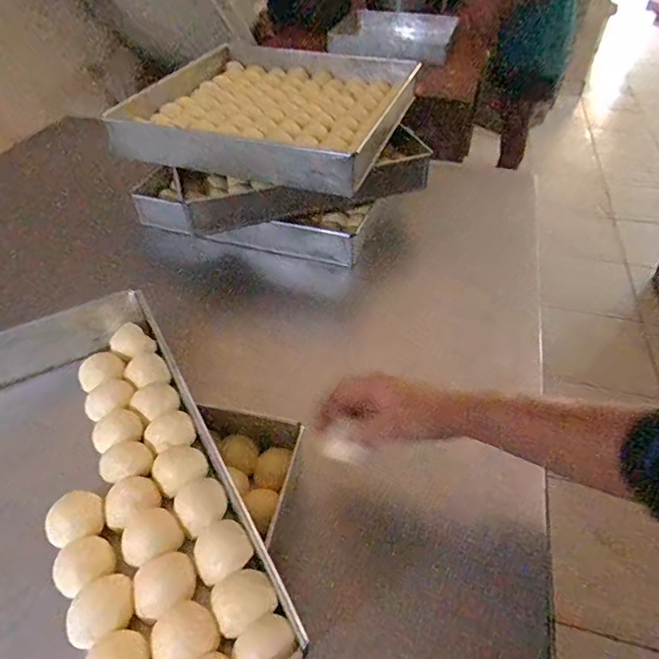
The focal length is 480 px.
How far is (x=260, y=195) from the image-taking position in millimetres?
758

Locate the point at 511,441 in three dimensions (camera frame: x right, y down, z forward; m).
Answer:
(0.164, 0.101, 0.434)

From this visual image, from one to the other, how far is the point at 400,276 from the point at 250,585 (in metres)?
0.55

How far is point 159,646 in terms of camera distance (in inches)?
12.99

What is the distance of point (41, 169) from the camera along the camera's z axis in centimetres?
85.4

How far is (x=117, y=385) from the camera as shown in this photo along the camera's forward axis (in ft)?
1.64

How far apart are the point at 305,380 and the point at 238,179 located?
0.38m

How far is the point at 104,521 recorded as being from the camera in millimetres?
399

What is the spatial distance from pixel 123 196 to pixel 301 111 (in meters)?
0.35

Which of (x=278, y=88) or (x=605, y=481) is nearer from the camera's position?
(x=605, y=481)

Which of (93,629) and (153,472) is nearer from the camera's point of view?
(93,629)

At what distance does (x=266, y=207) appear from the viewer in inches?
30.05

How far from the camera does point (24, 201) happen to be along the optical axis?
874mm

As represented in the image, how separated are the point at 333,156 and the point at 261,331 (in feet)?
1.21

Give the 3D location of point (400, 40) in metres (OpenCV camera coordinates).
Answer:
(0.297, -1.202, 2.007)

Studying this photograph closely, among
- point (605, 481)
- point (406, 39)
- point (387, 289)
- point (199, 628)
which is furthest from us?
point (406, 39)

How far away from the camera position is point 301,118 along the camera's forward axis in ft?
2.74

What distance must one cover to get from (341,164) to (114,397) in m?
0.41

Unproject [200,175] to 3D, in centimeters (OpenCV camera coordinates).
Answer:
(-20.4, -24.5, 76.6)

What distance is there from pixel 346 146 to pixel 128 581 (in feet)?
2.12

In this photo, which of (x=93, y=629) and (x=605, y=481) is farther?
(x=605, y=481)

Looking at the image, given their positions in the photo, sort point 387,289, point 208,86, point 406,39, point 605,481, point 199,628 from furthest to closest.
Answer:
point 406,39, point 208,86, point 387,289, point 605,481, point 199,628

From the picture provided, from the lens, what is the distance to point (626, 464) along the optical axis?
401 mm
